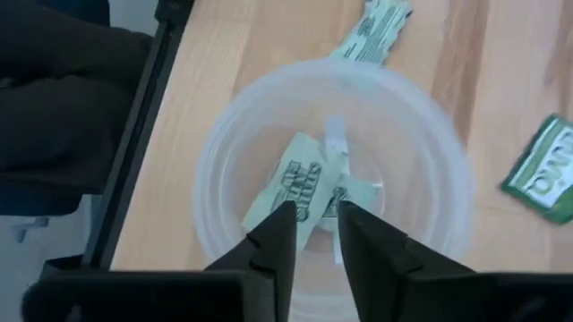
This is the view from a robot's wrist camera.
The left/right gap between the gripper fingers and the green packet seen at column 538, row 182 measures 12.0 centimetres to the right.
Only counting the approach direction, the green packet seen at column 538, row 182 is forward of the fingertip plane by 4.0 centimetres.
